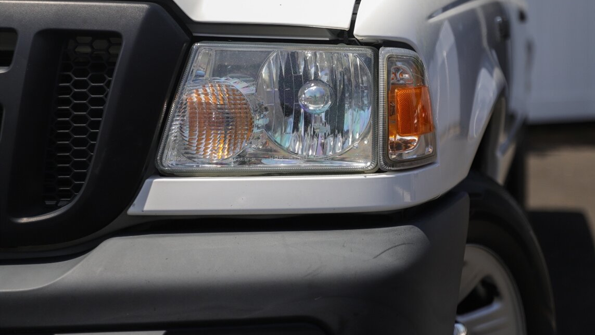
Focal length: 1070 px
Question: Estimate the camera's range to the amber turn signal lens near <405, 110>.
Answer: Approximately 1.56 meters.

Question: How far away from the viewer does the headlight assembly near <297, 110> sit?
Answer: Approximately 1.56 meters.

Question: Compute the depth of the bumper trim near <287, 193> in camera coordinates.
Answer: Approximately 1.52 meters.

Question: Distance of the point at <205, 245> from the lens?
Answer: Approximately 1.49 meters.

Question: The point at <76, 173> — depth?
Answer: Approximately 1.56 meters.

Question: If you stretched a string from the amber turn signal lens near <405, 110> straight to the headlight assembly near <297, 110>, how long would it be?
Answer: Approximately 0.16 meters.

